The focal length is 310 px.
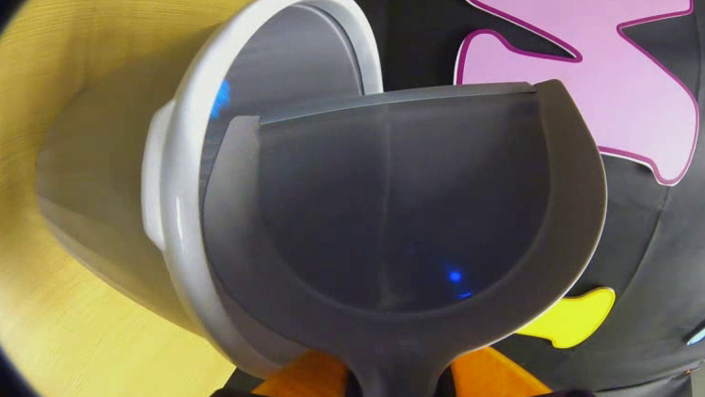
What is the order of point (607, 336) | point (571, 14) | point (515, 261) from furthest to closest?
point (607, 336) → point (571, 14) → point (515, 261)

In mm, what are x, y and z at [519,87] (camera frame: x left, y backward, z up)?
(-94, -144, 74)

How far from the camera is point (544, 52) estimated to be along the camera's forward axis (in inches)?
12.10

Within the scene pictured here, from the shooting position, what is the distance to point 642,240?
1.120ft

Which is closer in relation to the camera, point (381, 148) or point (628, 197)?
point (381, 148)

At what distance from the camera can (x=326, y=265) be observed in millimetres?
148

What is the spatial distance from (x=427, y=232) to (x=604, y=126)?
385mm

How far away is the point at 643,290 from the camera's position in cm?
37.0

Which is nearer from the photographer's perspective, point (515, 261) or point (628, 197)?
point (515, 261)

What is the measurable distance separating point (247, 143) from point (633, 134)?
1.612ft

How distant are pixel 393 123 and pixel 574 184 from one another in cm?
10.2

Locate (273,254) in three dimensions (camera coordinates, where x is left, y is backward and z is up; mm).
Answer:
(42, -153, -33)

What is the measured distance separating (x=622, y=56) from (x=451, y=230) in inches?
16.58

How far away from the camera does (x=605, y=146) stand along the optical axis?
31.8 centimetres

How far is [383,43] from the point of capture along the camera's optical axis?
1.316 ft

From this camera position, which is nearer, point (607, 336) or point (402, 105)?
point (402, 105)

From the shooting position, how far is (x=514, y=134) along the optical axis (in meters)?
0.140

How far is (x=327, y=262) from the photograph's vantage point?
14.9cm

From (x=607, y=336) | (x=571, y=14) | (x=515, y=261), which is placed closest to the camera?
(x=515, y=261)

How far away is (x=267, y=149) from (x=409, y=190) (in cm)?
8.8

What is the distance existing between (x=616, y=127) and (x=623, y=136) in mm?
22

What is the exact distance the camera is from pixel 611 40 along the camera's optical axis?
0.244 metres

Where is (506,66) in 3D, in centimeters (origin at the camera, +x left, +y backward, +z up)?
(-20.8, -34.2, 21.2)
